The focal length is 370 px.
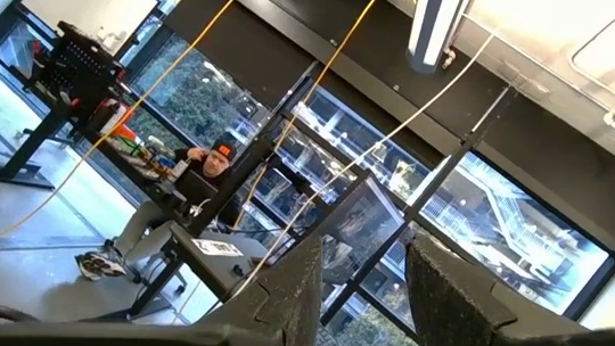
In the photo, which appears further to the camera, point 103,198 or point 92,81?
point 103,198

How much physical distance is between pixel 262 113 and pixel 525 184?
248.6 cm

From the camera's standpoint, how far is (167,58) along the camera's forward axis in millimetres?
3797

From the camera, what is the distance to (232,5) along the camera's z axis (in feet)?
12.384

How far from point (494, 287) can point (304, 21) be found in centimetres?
385.5

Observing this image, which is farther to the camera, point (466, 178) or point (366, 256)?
point (466, 178)

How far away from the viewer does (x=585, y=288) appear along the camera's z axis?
295.4 centimetres

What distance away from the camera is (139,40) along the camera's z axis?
12.382ft

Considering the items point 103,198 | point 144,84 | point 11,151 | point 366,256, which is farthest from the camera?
point 144,84

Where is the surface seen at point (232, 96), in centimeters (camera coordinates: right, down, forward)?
(-72.7, -75.3, 368.4)

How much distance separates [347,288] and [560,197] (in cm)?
203.5

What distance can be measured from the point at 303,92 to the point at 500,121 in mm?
1821

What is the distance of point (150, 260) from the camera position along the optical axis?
259.3cm

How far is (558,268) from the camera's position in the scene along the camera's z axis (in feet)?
9.993

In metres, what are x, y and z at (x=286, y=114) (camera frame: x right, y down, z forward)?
(-0.195, -0.553, 3.528)

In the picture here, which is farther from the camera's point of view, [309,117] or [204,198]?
[309,117]

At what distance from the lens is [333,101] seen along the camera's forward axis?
139.90 inches

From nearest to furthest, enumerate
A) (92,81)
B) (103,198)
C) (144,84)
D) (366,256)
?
(366,256) → (92,81) → (103,198) → (144,84)

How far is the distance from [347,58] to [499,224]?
6.791 feet

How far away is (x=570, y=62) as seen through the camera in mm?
2551

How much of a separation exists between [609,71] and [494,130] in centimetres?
96.5

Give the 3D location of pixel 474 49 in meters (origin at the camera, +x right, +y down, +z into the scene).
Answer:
(1.494, -1.106, 3.240)

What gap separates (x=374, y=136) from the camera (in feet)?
11.316
